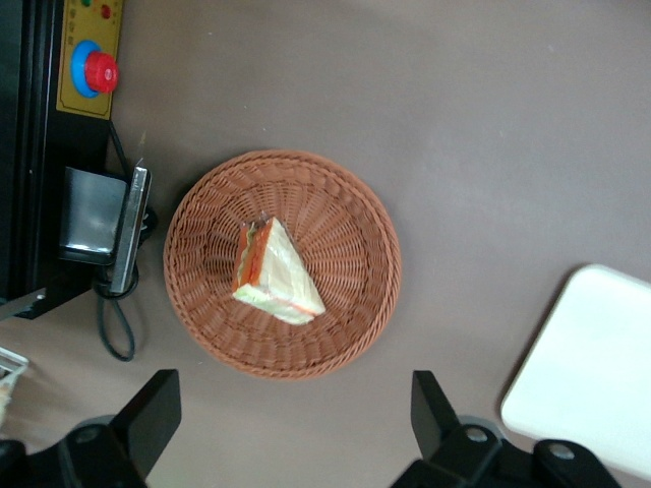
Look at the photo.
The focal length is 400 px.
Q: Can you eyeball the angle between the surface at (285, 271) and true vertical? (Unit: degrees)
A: 20
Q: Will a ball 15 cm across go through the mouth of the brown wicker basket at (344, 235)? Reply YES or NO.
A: YES.
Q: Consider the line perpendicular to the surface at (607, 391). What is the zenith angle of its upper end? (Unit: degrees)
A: 1
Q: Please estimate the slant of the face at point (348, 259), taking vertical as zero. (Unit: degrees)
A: 88
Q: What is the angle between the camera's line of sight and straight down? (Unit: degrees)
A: 12
